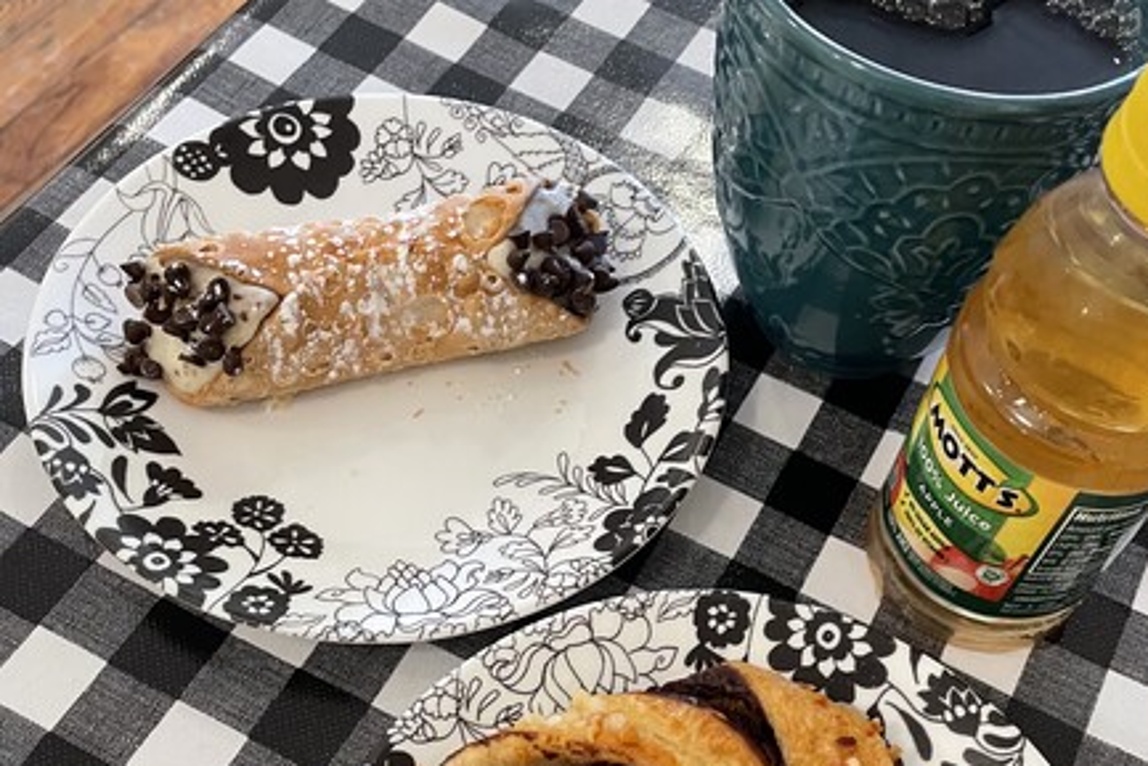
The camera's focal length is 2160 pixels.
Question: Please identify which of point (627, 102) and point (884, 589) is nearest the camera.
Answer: point (884, 589)

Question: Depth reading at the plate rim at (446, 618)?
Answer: 611 millimeters

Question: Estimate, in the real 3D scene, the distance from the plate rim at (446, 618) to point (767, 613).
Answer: 91 millimeters

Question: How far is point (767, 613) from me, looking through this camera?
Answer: 613 millimeters

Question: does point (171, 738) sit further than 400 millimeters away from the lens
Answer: yes

